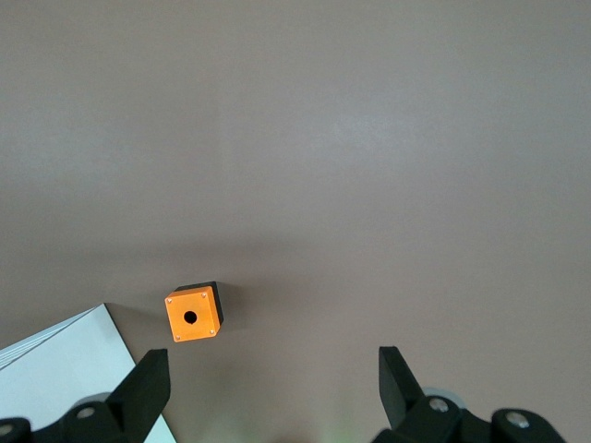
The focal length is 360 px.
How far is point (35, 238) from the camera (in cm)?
63.5
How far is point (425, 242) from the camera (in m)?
0.63
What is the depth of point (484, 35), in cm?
57.9
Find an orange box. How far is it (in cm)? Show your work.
Location: (194, 308)
Edge pixels: (189, 285), (199, 338)
Apparent span = √((199 − 189)² + (338 − 285)²) = 54 px
True span ≈ 8.9 cm
Distance = focal length × true span ÷ apparent span = 360 × 8.9 ÷ 54 = 59.3 cm
